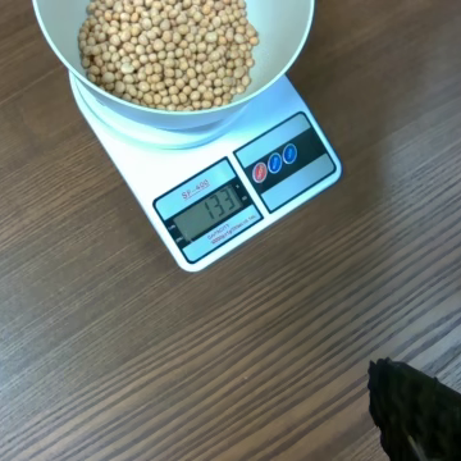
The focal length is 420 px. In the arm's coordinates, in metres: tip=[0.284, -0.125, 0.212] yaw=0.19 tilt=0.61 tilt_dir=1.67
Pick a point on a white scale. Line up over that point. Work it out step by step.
White scale: at (219, 178)
Going straight down, the gripper lands at: (167, 319)
Gap right in the picture ≈ 0.037 m
Gap up in the picture ≈ 0.106 m
Picture right, in the arm's axes = (cos(yaw), sin(yaw)) = (cos(0.19), sin(0.19)) = (0.982, 0.189)
Picture up, in the arm's axes = (-sin(yaw), cos(yaw)) = (-0.189, 0.982)
Move = gap right × picture right + gap up × picture up = 0.037 × (0.982, 0.189) + 0.106 × (-0.189, 0.982) = (0.016, 0.111) m
Goal = tip + move = (0.284, -0.125) + (0.016, 0.111) = (0.300, -0.014) m
Length of the move = √(0.016² + 0.111²) = 0.112 m
Lined up to begin with (within 0.02 m)? 0.112 ≥ 0.02, so no
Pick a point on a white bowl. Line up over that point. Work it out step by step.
White bowl: at (279, 18)
Going straight down, the gripper lands at: (167, 319)
Gap right in the picture ≈ 0.071 m
Gap up in the picture ≈ 0.204 m
Picture right, in the arm's axes = (cos(yaw), sin(yaw)) = (cos(0.19), sin(0.19)) = (0.982, 0.189)
Picture up, in the arm's axes = (-sin(yaw), cos(yaw)) = (-0.189, 0.982)
Move = gap right × picture right + gap up × picture up = 0.071 × (0.982, 0.189) + 0.204 × (-0.189, 0.982) = (0.031, 0.214) m
Goal = tip + move = (0.284, -0.125) + (0.031, 0.214) = (0.315, 0.089) m
Length of the move = √(0.031² + 0.214²) = 0.216 m
Lined up to begin with (within 0.02 m)? 0.216 ≥ 0.02, so no
